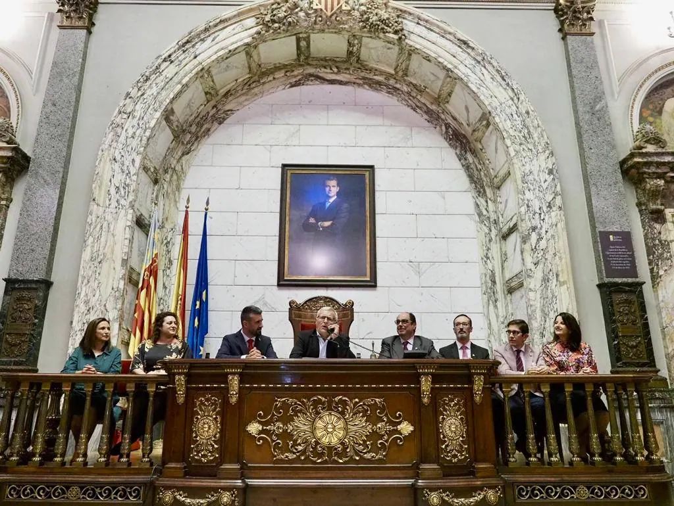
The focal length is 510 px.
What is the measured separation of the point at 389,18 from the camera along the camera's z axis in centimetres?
630

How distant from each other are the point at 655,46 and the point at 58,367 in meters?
7.89

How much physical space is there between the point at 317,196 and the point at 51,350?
348 cm

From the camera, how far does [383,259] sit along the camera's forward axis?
6.46 metres

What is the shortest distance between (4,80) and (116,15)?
5.09ft

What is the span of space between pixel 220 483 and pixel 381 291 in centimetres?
363

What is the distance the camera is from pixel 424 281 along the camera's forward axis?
6.42 m

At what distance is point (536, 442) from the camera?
11.5 ft

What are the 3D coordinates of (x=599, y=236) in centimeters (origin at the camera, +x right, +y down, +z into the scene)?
(289, -18, 562)

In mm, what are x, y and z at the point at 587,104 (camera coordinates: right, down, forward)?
(3000, -1786, 6117)

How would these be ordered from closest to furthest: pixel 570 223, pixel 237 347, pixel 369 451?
pixel 369 451
pixel 237 347
pixel 570 223

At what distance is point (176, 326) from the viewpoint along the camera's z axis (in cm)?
419

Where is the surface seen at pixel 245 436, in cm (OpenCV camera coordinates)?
(-57, 116, 322)

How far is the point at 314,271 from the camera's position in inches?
249

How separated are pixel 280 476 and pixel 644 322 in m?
4.20

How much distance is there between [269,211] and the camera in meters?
6.60

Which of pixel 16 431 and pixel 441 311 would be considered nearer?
pixel 16 431

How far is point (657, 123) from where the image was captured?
6199 mm

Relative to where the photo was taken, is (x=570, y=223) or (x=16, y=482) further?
(x=570, y=223)

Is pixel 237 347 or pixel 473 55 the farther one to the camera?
pixel 473 55

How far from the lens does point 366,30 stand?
6.35 m

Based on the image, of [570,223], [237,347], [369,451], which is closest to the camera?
[369,451]

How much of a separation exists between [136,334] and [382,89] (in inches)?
178
